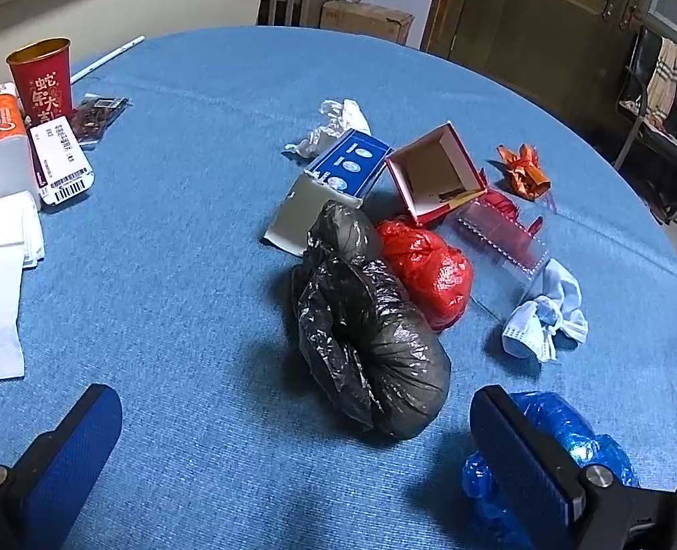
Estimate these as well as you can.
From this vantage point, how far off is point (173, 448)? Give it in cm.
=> 17.3 centimeters
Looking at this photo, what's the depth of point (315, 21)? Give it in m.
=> 1.957 meters
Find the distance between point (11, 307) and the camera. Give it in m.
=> 0.181 meters
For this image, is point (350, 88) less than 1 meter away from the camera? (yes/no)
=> yes
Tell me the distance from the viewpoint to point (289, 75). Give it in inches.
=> 19.4 inches
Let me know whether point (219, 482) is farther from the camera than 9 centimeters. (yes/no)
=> yes
